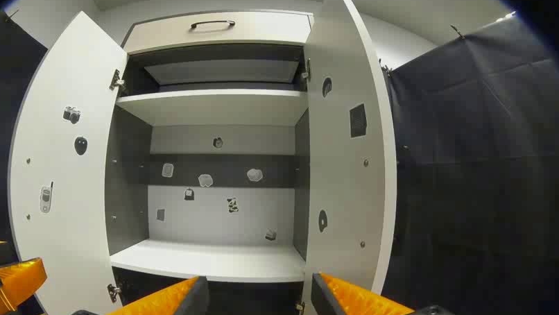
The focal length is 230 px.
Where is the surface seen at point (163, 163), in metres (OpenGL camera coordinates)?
(-0.391, -0.016, -0.678)

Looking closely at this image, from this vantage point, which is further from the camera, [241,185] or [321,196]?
[241,185]

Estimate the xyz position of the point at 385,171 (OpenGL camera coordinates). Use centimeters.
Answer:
(10.1, -1.2, -19.3)

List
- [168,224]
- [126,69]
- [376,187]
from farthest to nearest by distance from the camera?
[168,224] > [126,69] > [376,187]

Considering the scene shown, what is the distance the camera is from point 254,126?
2.438 feet

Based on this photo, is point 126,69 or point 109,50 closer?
point 109,50

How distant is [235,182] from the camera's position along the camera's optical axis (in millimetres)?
704

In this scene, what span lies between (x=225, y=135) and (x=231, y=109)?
0.171 metres

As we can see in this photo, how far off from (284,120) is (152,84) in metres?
0.461

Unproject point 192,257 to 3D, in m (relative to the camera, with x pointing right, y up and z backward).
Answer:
(-0.219, -0.289, -0.481)

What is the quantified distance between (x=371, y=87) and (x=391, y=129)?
0.056 metres

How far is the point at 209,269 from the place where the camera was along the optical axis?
41.6cm

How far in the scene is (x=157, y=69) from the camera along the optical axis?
563 millimetres

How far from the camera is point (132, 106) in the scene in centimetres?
47.3

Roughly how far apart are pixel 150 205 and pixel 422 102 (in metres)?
1.317

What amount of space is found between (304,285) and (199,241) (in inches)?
15.94

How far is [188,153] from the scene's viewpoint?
697 mm

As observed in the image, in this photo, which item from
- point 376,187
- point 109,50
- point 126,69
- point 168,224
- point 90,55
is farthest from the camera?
point 168,224

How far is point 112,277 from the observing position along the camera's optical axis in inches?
13.09

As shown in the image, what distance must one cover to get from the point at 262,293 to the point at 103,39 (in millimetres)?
918

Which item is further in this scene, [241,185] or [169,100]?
[241,185]

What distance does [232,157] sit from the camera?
717 millimetres

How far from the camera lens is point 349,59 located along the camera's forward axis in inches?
10.31
